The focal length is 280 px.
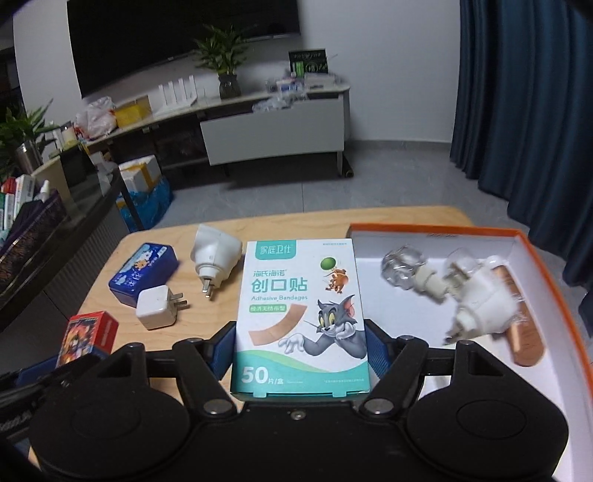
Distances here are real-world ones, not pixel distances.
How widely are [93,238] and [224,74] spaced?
103.9 cm

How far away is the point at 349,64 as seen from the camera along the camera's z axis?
121.2 centimetres

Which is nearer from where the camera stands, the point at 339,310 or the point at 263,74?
the point at 339,310

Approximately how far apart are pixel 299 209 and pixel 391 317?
927 millimetres

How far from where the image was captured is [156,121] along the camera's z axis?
1086mm

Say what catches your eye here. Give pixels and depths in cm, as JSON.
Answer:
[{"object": "orange-rimmed white tray", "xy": [413, 318], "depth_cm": 25.2}, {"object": "tan strip", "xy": [526, 341], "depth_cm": 19.5}, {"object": "white charger cube", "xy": [156, 306], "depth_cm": 26.2}]

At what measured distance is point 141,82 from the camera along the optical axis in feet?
3.880

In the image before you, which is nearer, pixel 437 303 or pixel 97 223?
pixel 437 303

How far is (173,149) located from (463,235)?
138.7cm

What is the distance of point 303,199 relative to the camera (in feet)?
3.925

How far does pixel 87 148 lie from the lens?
1.075 meters

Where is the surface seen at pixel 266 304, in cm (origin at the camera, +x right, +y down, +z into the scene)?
(-1.6, 2.1, 13.3)

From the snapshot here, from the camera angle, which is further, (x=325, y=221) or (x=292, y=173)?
(x=292, y=173)

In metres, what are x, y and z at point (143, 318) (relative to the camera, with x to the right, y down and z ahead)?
(-0.166, 0.061, 0.260)

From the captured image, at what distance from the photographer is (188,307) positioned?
29.4 centimetres

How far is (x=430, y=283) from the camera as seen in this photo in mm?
259

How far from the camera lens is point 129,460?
0.120 feet

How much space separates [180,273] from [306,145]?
94.6 centimetres
